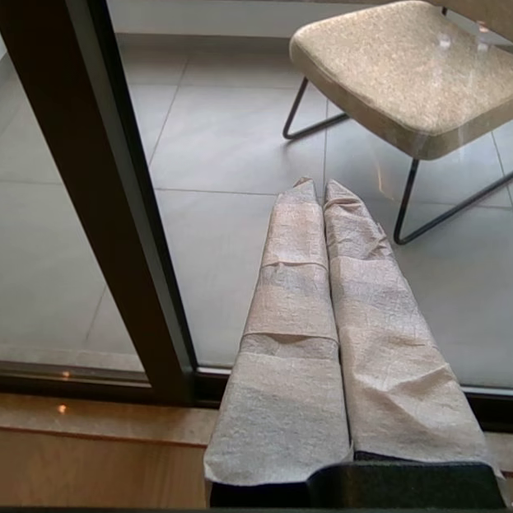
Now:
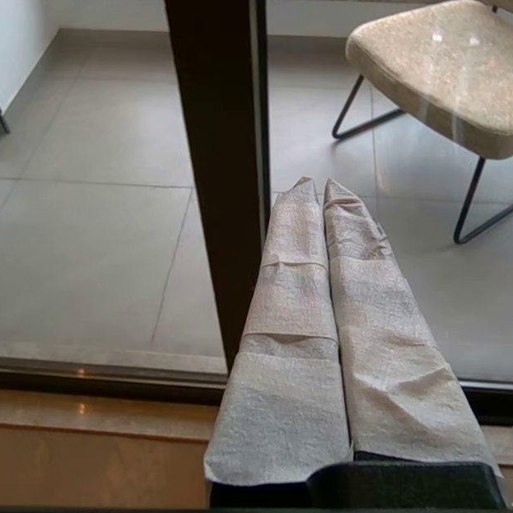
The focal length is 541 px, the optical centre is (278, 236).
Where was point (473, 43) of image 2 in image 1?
[415, 43]
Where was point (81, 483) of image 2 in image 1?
[2, 483]
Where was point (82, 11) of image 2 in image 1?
hidden
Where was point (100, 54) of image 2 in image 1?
hidden
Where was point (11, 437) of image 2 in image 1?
out of view
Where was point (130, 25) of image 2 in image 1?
hidden
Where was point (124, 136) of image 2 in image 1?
hidden
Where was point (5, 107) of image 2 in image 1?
out of view
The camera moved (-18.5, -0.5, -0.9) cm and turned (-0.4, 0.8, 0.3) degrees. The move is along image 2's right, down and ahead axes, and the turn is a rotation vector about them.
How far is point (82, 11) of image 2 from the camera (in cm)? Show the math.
Match in image 1: hidden, so can't triangulate
Depth: about 206.5 cm
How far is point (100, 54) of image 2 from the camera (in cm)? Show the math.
Match in image 1: hidden, so can't triangulate
Depth: about 216.5 cm
